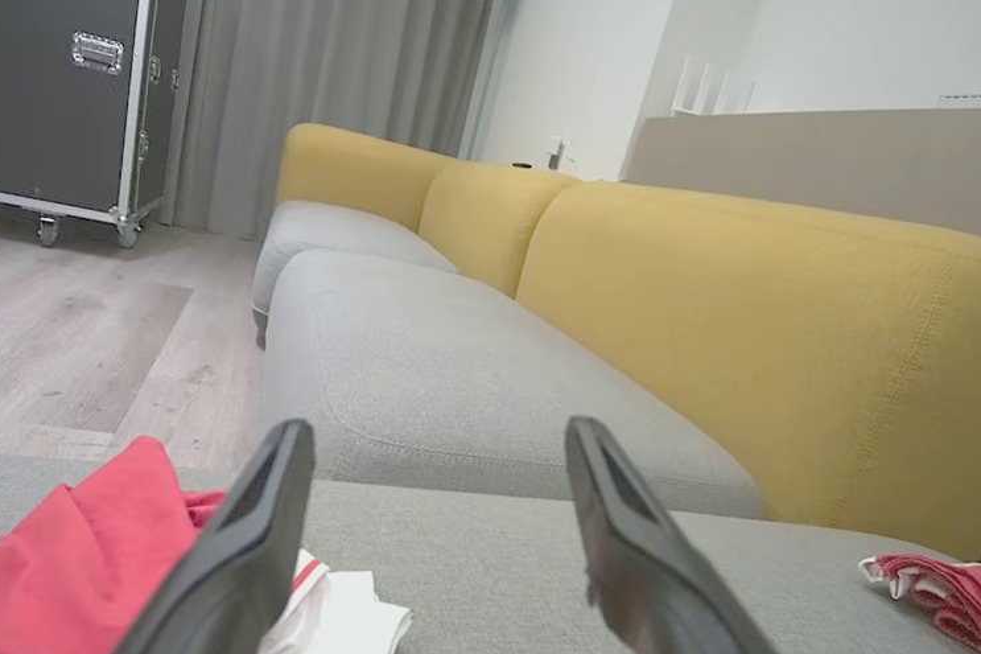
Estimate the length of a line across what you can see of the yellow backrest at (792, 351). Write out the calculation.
Physical size ≈ 39.9 cm
Endpoints: (763, 494), (822, 211)
Apparent size = sqrt((822 - 763)^2 + (494 - 211)^2) = 289 px
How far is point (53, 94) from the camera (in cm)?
211.3
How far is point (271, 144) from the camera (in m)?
3.317
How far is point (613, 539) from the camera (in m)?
0.079
